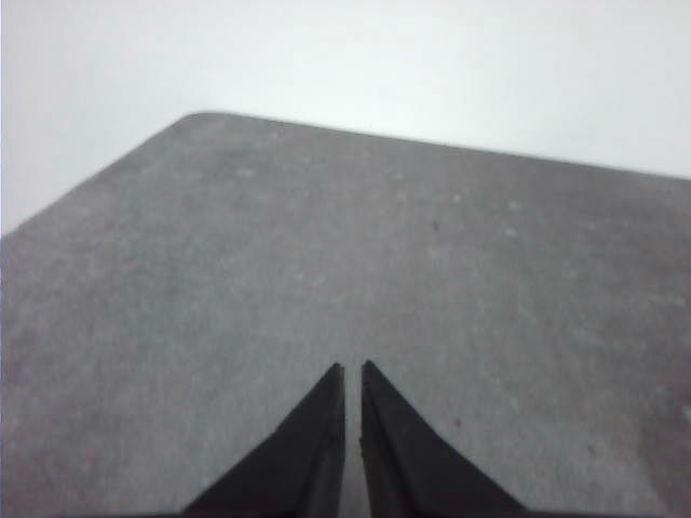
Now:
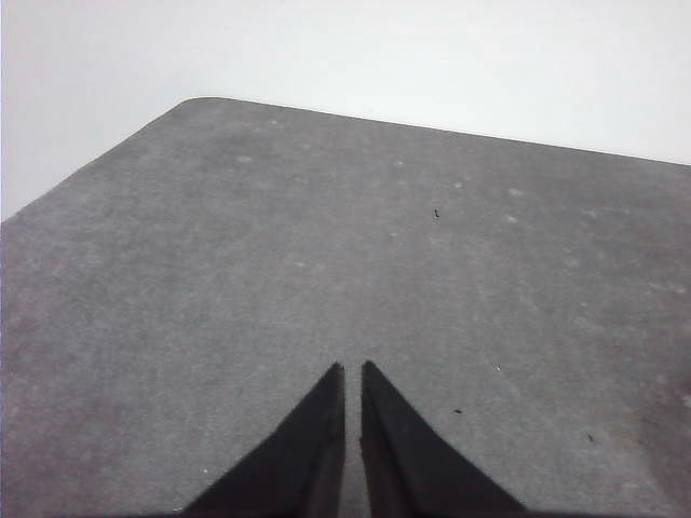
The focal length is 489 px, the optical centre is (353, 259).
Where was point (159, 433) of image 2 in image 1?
[159, 444]
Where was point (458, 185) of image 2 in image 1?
[457, 198]
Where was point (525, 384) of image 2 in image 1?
[525, 396]
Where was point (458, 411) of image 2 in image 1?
[458, 422]
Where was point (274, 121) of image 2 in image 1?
[275, 135]
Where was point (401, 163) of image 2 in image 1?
[400, 176]
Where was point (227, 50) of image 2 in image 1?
[228, 65]
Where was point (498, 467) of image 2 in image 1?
[498, 479]
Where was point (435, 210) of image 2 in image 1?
[435, 223]
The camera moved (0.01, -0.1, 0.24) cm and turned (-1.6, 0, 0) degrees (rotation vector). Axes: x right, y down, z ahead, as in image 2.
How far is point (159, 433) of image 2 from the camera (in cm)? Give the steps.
Same point in image 1: (159, 444)
Lens distortion: small
With the camera's turn undone = (159, 444) rotated by (1.6, 0, 0) degrees = (161, 429)
Disparity in y = 429 − 433 = -4 px, too small to triangulate
Depth by eye ≈ 24.0 cm
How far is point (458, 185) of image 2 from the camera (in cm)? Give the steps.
Same point in image 1: (457, 198)
Lens distortion: small
With the camera's turn undone = (457, 198) rotated by (1.6, 0, 0) degrees = (457, 184)
Disparity in x = 457 − 458 = -1 px, too small to triangulate
Depth by eye ≈ 55.4 cm
